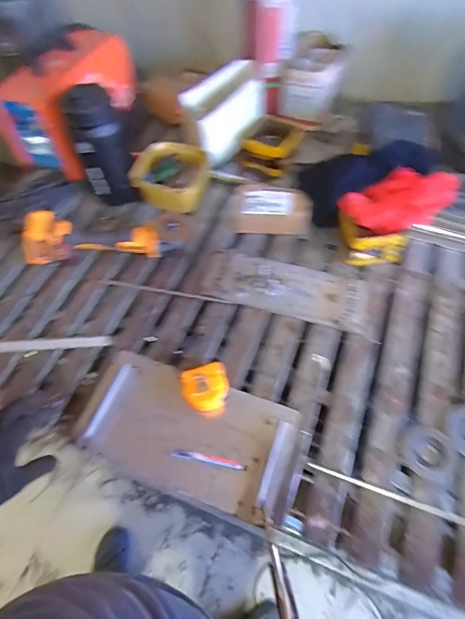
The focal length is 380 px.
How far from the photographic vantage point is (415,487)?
61.6 centimetres

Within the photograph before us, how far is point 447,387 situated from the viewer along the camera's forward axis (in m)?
0.701

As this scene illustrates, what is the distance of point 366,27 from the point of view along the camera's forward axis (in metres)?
1.057

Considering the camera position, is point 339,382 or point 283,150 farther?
point 283,150

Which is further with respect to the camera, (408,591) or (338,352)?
(408,591)

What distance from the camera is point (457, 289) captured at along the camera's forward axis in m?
0.806

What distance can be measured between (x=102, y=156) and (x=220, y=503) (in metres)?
0.755

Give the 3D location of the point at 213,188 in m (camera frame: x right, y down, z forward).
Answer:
(-0.050, -0.317, 0.992)

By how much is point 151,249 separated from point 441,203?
2.022 feet

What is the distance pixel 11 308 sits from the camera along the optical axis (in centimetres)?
85.7

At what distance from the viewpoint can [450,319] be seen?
2.560ft

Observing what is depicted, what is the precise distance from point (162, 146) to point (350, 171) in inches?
18.66

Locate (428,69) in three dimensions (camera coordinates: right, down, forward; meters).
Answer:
(0.602, -0.736, 1.164)

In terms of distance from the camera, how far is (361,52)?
110.4 cm

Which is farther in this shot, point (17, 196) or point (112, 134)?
point (17, 196)

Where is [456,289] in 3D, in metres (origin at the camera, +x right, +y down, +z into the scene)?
(0.477, -0.042, 0.806)

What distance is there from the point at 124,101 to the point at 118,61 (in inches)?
5.76

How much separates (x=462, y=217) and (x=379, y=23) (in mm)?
627

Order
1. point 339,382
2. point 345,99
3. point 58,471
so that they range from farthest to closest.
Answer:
point 58,471 → point 345,99 → point 339,382

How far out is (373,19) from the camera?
3.429 ft

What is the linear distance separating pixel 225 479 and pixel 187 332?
30.0 centimetres

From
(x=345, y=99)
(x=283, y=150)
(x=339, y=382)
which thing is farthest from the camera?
(x=345, y=99)

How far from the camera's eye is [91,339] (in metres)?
0.793
